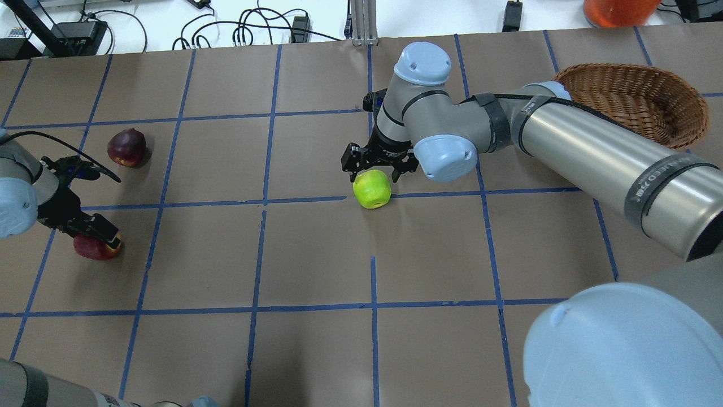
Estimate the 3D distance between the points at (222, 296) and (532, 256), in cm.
63.9
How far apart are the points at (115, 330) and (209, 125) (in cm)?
50.5
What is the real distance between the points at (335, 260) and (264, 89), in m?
0.507
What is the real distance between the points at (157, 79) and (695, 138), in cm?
129.0
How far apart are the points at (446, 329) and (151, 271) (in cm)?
62.4
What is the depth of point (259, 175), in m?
0.921
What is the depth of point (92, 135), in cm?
99.6
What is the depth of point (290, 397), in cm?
72.4
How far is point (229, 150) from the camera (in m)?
0.955
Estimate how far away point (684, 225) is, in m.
0.310
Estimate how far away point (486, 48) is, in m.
1.043
